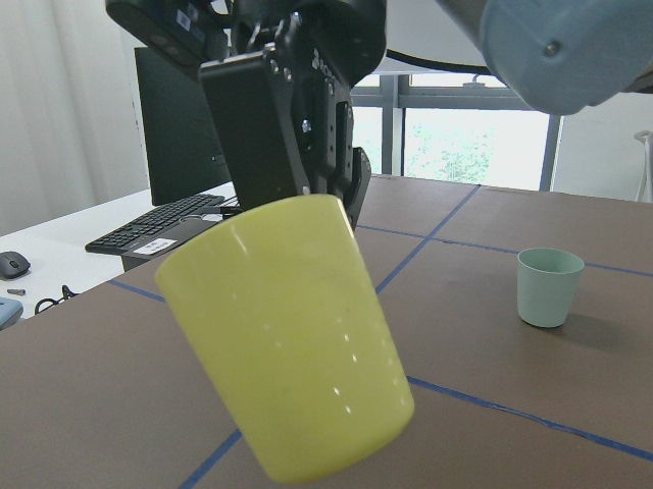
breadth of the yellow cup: 0.061 metres
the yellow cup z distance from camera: 0.141 metres
